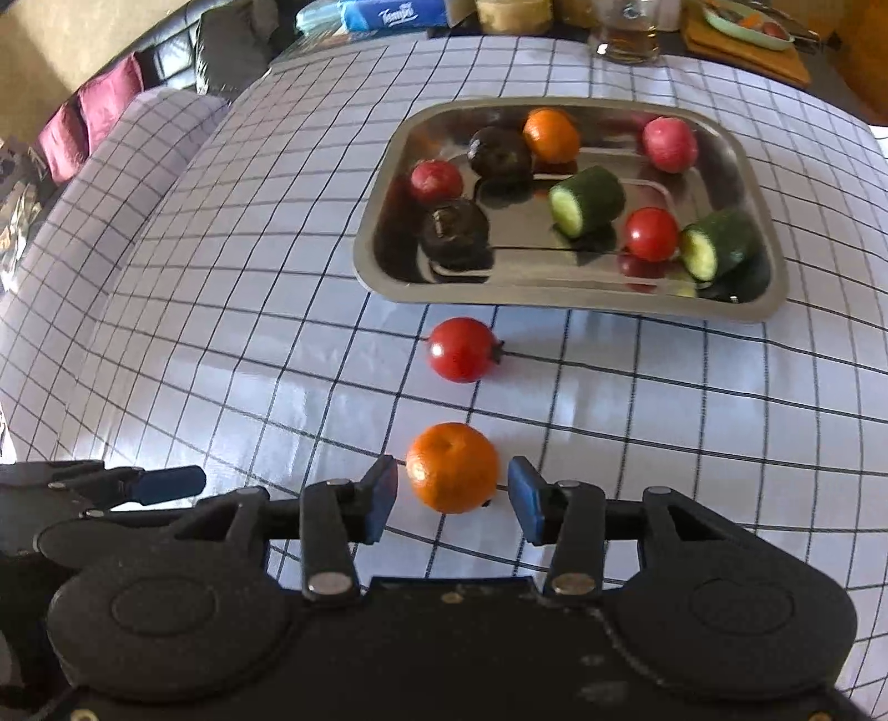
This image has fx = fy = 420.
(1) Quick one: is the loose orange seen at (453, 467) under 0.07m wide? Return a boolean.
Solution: True
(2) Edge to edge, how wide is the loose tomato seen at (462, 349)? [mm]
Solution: 36mm.
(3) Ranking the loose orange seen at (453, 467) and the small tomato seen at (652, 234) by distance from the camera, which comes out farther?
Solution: The small tomato.
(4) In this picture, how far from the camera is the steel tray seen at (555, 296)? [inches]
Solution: 7.7in.
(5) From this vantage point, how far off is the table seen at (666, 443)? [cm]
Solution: 19.0cm.
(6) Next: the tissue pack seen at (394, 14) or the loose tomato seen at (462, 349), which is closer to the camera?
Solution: The loose tomato.
